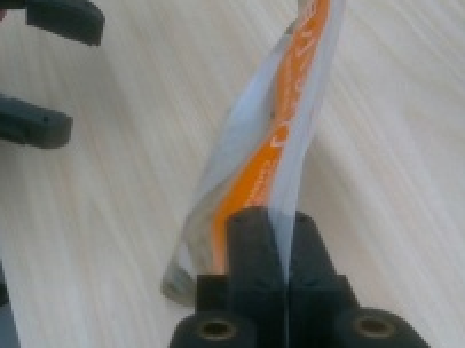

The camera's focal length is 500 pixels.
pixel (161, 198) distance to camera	28 cm
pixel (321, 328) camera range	8 cm
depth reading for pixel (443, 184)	24 cm
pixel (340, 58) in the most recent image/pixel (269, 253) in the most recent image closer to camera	pixel (269, 253) in the most recent image
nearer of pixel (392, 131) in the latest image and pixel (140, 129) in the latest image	pixel (392, 131) in the latest image
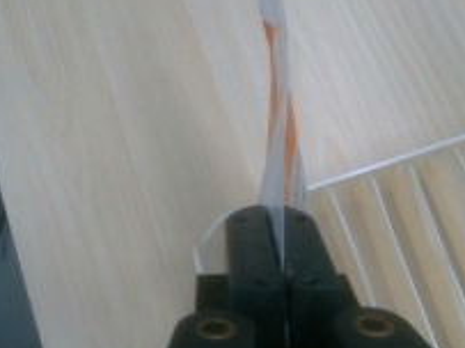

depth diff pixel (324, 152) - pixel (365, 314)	30 cm
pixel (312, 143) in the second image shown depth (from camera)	38 cm
